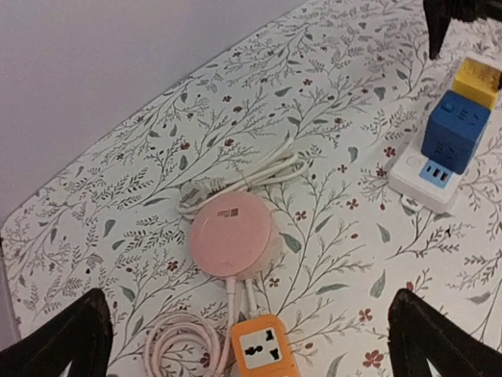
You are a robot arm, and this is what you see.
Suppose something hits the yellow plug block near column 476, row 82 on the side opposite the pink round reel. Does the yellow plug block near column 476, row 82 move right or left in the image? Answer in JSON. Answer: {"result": "left"}
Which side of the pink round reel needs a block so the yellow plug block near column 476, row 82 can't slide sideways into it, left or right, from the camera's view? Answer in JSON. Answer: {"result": "right"}
